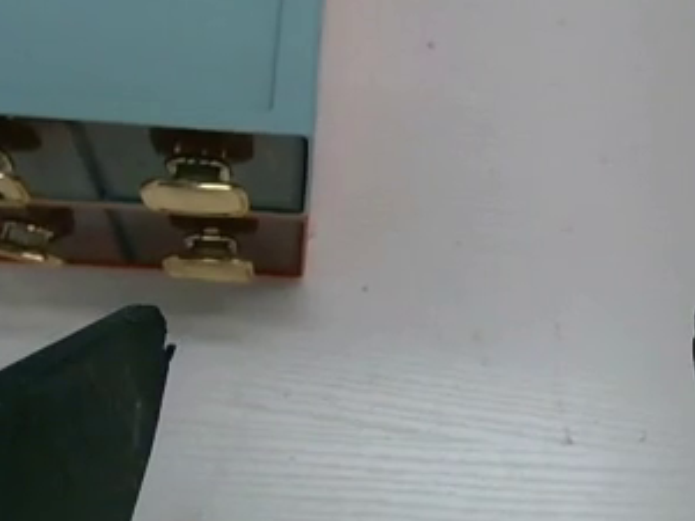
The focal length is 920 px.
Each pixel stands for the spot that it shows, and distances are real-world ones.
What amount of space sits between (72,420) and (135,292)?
13.33 inches

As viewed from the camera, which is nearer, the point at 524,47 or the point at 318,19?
the point at 318,19

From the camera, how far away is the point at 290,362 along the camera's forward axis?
44.4cm

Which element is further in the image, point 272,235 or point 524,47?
point 524,47

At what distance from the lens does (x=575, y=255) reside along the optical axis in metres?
0.474

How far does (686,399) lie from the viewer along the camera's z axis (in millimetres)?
448

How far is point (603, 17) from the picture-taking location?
535 millimetres

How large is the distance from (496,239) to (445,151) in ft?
0.187

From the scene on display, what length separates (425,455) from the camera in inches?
16.97

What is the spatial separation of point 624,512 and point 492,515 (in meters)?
0.063

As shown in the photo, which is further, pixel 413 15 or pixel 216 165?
pixel 413 15

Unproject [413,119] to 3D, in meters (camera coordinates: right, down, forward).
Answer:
(0.037, -0.078, 0.499)

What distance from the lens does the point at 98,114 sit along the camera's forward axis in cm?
32.0

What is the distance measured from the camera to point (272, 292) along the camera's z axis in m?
0.456

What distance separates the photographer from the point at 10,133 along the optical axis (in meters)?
0.329

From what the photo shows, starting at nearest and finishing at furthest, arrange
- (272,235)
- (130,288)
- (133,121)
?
(133,121) → (272,235) → (130,288)

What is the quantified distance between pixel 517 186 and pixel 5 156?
258 millimetres

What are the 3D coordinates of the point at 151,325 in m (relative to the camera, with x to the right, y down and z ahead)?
(-0.030, 0.010, 0.149)

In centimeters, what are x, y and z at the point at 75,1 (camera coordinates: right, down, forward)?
(-9.7, -9.4, 33.8)

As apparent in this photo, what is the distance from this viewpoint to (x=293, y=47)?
0.335 meters

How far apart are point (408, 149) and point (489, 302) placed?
95mm

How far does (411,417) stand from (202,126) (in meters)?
0.186

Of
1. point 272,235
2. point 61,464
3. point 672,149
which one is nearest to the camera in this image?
point 61,464
